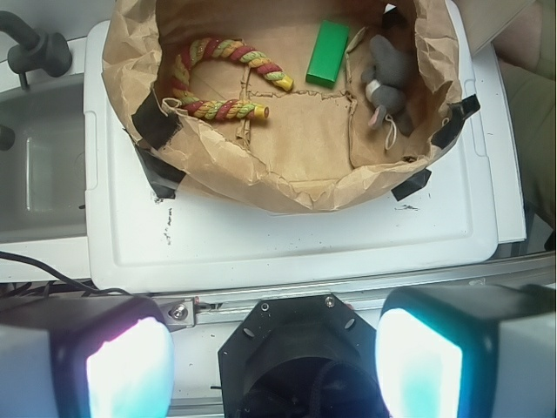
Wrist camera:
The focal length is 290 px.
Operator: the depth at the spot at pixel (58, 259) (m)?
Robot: about 0.292 m
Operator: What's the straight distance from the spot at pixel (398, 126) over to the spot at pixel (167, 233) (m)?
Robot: about 0.251 m
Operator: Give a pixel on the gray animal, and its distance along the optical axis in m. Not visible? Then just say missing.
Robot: (389, 74), 0.251 m
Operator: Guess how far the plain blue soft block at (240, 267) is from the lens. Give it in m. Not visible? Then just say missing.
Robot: missing
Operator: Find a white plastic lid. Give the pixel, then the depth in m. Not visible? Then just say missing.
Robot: (287, 239), 0.285 m
